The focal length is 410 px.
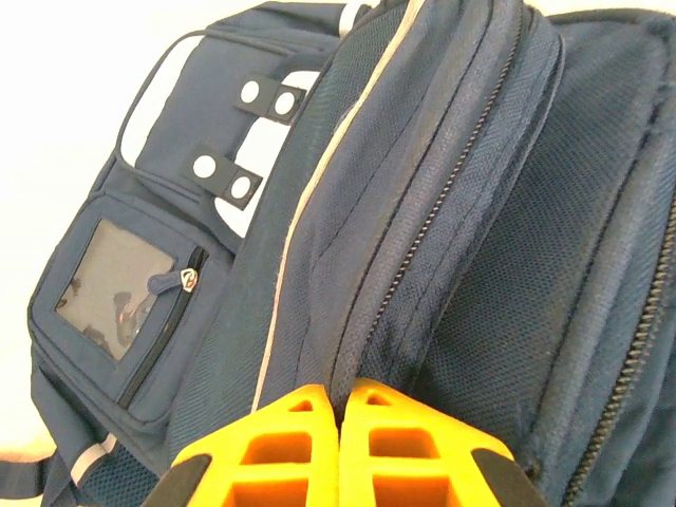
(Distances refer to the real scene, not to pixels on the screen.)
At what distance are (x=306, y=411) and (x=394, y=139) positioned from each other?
0.066 meters

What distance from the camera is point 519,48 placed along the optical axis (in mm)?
93

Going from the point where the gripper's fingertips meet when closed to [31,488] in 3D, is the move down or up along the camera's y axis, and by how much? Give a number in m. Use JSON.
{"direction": "down", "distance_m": 0.157}

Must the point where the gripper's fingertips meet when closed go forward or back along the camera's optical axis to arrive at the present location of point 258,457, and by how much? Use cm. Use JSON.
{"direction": "back", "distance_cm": 2.4}

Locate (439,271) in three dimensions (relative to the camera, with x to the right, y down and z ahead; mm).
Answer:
(23, 5, 90)

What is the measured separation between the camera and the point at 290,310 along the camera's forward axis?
0.108 m

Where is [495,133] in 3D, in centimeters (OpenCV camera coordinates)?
(3.6, -2.6, 9.2)

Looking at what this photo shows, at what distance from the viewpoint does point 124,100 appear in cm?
41.0

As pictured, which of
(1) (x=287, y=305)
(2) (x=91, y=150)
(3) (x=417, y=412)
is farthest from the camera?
(2) (x=91, y=150)

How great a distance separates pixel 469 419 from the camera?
0.088m

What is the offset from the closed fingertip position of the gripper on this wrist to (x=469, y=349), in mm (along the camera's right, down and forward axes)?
(30, -12, 0)

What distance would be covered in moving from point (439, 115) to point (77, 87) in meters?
0.473

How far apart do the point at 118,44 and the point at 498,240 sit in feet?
1.560

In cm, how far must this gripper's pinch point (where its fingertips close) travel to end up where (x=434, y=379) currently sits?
2.3

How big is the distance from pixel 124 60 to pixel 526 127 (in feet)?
1.488

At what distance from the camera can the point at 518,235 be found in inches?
3.91

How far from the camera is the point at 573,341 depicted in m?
0.082

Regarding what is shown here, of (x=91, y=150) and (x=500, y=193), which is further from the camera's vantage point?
(x=91, y=150)

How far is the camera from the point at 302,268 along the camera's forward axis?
0.107 m

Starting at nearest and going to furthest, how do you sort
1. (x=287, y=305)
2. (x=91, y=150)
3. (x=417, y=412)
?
(x=417, y=412) → (x=287, y=305) → (x=91, y=150)

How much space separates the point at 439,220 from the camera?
0.089 meters

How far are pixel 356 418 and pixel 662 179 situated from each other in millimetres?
79

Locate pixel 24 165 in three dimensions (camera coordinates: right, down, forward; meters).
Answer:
(-0.320, -0.088, 0.421)

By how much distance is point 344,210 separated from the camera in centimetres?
10.3

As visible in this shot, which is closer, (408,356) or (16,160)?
(408,356)

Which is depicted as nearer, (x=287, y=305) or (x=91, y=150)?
(x=287, y=305)

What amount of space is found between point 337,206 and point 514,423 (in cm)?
6.2
